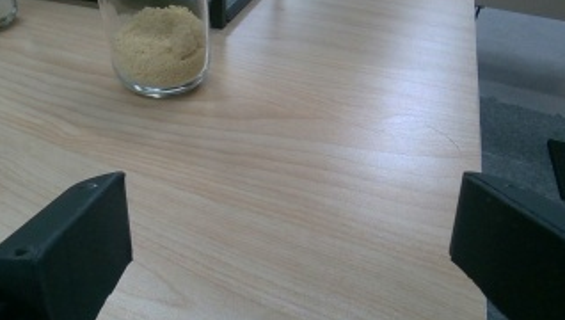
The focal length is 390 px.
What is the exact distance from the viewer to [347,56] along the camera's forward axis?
0.977 ft

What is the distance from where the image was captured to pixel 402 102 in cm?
25.3

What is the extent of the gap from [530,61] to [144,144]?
2.118 metres

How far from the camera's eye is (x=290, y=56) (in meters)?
0.290

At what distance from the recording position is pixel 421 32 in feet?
1.122

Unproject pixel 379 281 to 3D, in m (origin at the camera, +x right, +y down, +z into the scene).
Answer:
(0.037, 0.047, 0.150)

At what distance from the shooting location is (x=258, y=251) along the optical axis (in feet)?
0.510

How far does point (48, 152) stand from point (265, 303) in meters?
0.136

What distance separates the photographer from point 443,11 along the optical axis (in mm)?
389

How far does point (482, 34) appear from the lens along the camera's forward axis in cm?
207.2

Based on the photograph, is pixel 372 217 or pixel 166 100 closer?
pixel 372 217

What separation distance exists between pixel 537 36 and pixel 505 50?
30.7cm

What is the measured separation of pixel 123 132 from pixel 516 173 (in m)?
1.305

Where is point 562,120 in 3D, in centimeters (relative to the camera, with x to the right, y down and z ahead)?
(103.4, -14.8, 149.2)

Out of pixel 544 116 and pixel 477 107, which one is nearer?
pixel 477 107

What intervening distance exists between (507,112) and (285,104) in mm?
1523

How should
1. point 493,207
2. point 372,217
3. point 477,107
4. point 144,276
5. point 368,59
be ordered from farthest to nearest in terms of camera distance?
point 368,59
point 477,107
point 372,217
point 144,276
point 493,207

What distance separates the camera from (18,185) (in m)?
0.171

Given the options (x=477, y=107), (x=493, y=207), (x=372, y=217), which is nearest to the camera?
(x=493, y=207)

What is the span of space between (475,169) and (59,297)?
0.200 metres

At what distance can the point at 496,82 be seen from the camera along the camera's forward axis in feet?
5.537

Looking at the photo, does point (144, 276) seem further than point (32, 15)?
No

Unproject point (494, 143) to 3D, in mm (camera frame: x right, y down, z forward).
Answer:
(716, -57, 1350)
